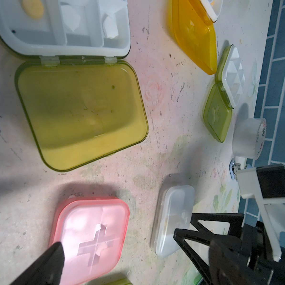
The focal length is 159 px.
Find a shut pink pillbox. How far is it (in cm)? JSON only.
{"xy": [89, 236], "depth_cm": 14.0}
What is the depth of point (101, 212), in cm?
14.6
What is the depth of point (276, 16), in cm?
45.9
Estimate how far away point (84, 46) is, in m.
0.11
